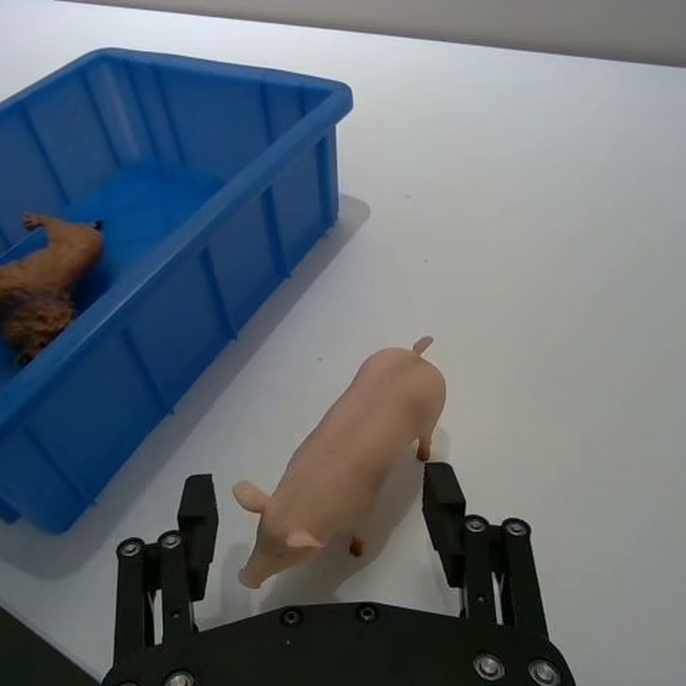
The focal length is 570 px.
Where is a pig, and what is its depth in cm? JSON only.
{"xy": [389, 408], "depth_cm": 16.9}
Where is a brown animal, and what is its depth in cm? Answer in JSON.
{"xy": [27, 299], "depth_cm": 24.1}
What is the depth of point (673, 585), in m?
0.175
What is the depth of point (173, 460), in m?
0.223
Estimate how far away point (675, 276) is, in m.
0.258
